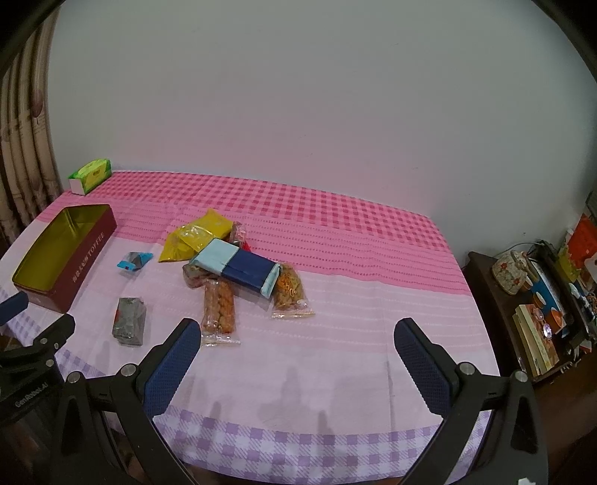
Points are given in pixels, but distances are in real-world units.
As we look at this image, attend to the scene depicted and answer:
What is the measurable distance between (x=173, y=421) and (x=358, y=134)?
0.617 meters

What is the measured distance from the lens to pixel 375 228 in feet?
1.599

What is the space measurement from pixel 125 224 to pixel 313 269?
396mm

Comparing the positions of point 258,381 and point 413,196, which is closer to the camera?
point 258,381

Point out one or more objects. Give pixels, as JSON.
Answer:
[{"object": "patterned jar", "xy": [509, 272]}, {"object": "side cabinet", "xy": [502, 306]}]

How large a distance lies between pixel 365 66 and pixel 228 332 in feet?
1.863

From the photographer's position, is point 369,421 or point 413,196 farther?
point 413,196

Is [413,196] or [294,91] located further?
[413,196]

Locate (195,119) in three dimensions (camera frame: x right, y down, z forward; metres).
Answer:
(-0.261, -0.342, 0.471)

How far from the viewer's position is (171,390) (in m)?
0.067

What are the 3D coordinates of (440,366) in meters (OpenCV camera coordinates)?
(0.050, 0.040, 0.062)

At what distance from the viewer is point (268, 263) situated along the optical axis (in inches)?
12.16

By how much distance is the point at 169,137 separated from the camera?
0.500 meters

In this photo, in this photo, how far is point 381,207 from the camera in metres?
0.567

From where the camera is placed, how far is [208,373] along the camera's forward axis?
0.220 meters

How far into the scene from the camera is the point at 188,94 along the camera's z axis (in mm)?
422

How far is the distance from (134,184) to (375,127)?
64.8 centimetres

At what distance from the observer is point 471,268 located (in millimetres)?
606
